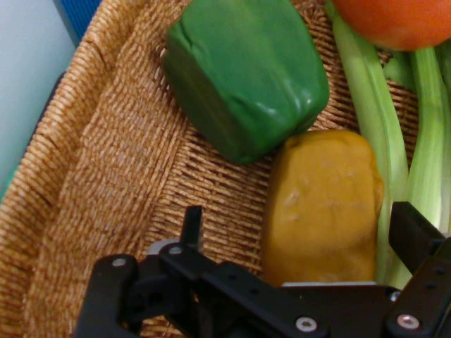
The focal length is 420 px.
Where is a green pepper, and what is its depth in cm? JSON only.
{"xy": [246, 74], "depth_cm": 19.5}
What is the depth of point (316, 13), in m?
0.281
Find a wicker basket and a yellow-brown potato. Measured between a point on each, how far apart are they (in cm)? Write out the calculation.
Wicker basket: pixel (106, 155), depth ≈ 21.3 cm
Yellow-brown potato: pixel (324, 204), depth ≈ 18.9 cm
Offset across the image ≈ 10.5 cm
Depth offset = 21.3 − 18.9 = 2.4 cm
Distance = √(offset across the image² + depth offset²) = √(10.5² + 2.4²) = 10.8 cm
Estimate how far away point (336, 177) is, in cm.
19.4
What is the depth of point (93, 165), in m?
0.203
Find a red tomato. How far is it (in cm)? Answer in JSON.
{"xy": [398, 17], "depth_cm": 21.4}
